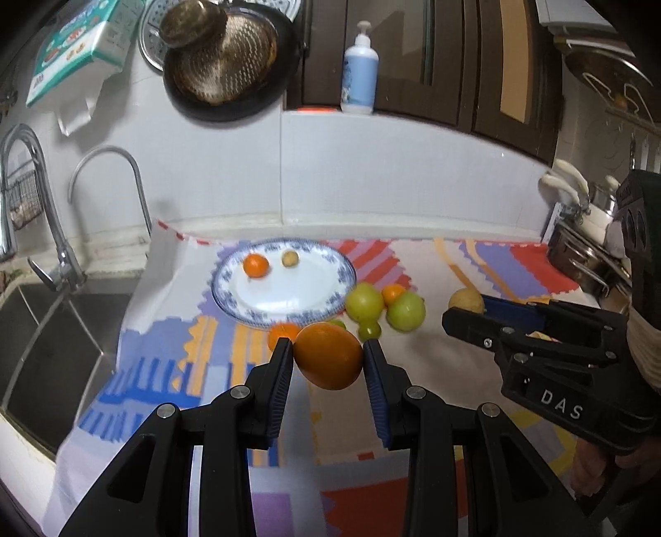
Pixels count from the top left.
How far should the oval citrus fruit at (329, 356) move left/right, up/down and forward/back, in the camera's frame, to reach where the small orange mandarin at (256, 265) is?
(a) right: 105 mm, down: 55 mm, forward: 259 mm
(b) left: 105 mm, down: 55 mm, forward: 259 mm
(c) left: 105 mm, up: 55 mm, forward: 259 mm
(d) right: 105 mm, up: 55 mm, forward: 259 mm

(c) left: 105 mm, up: 55 mm, forward: 259 mm

The spot occupied by the small tan round fruit at (290, 259) is where the small orange mandarin at (256, 265) needs to end up; what move in the camera's left/right, up/down and forward/back directions gets it there?
(a) right: 45 mm, up: 12 mm, forward: 37 mm
(b) left: 45 mm, up: 12 mm, forward: 37 mm

(a) right: 45 mm, up: 12 mm, forward: 37 mm

Would you say the oval citrus fruit at (329, 356) is narrower than 50 mm?
(a) Yes
(b) No

(a) Yes

